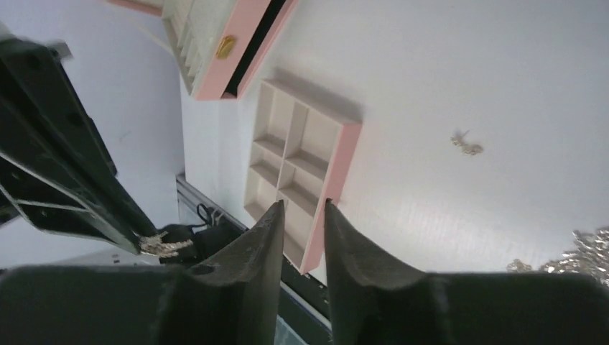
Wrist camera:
Operator: For alignment with the small gold knob, would you move the gripper left or right?
Robot: Left
Operator: How far would the fingers have to move in a straight line to touch the beige six-compartment tray @ (305, 136)? Report lengths in centimeters.
Robot: 26.7 cm
